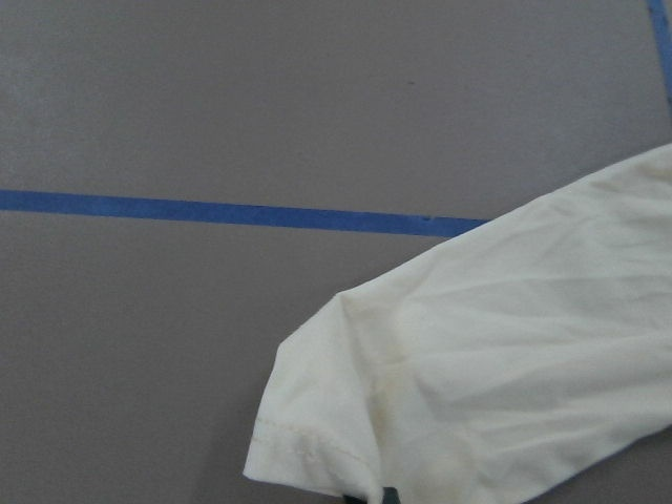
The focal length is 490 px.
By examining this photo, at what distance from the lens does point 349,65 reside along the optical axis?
25.4cm

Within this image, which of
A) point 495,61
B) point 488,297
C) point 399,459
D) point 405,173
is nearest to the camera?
point 399,459

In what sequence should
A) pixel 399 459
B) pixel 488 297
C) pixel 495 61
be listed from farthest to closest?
pixel 495 61, pixel 488 297, pixel 399 459

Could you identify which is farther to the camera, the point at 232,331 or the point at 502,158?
the point at 502,158

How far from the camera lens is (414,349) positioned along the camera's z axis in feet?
0.65

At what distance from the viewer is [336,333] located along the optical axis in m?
0.19

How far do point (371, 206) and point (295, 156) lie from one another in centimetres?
4.4

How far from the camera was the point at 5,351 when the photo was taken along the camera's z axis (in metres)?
0.19

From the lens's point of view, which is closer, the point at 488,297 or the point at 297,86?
the point at 488,297

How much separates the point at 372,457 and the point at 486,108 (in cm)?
18.1

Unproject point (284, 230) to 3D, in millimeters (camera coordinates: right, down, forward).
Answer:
(-24, -11, 220)

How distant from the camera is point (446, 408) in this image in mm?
192

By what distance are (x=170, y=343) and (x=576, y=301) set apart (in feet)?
0.57

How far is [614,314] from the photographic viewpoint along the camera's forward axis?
8.36 inches

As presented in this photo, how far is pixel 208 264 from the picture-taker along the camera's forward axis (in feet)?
0.70

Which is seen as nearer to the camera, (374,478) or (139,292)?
(374,478)

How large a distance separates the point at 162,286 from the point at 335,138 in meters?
0.11

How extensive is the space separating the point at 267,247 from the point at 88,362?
0.09 m

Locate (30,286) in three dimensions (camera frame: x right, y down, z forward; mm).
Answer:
(-128, 13, 204)

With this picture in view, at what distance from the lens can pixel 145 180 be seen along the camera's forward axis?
8.83 inches

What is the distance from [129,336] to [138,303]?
0.54 inches

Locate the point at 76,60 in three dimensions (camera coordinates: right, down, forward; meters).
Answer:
(-0.131, -0.098, 0.245)

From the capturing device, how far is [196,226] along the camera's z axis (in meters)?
0.22
